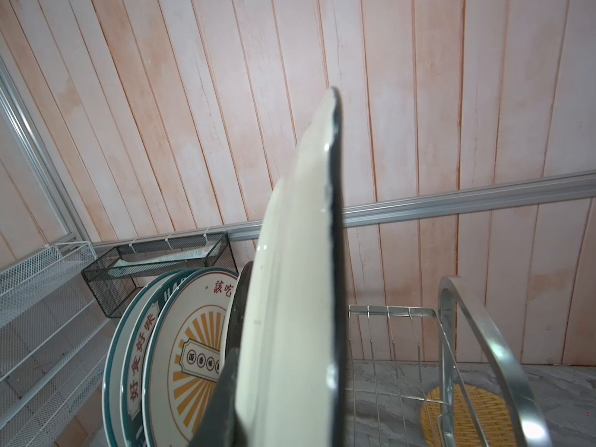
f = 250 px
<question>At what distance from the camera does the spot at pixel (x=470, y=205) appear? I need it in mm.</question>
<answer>About 497 mm</answer>
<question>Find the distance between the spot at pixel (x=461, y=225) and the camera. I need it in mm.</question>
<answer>About 549 mm</answer>
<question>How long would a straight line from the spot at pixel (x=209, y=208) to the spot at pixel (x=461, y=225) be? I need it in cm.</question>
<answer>About 53.7 cm</answer>
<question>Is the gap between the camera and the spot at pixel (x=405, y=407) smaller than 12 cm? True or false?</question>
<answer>True</answer>
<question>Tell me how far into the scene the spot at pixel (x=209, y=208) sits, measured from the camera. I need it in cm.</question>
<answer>About 58.6 cm</answer>
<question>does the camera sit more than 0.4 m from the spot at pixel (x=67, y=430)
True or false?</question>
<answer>True</answer>
